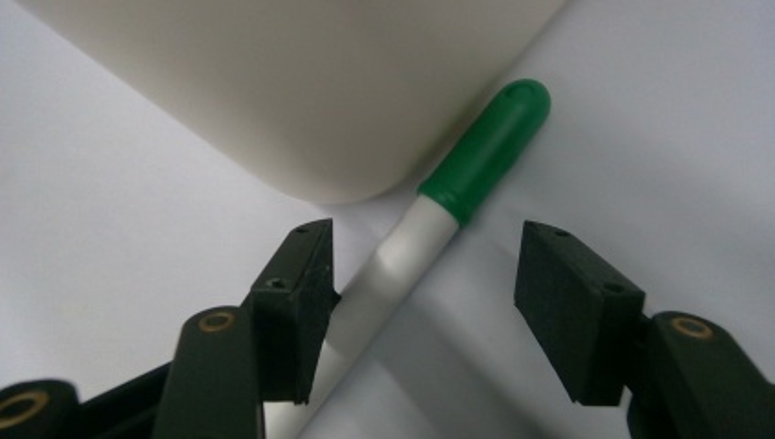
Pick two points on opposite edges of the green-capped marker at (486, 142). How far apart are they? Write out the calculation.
True size ≈ 1.6 cm
Edge pixels: (469, 128), (513, 164)
Size in pixels = √((513 - 469)² + (164 - 128)²) = 57 px
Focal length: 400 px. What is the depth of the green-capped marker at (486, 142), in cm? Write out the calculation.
Distance from the camera = focal length · true size / size in pixels = 400 · 1.6 / 57 = 11.2 cm
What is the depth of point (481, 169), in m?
0.109
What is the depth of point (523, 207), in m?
0.115
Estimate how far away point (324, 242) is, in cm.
8.8
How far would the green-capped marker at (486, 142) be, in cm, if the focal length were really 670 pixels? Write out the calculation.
Distance from the camera = focal length · true size / size in pixels = 670 · 1.6 / 57 = 18.8 cm
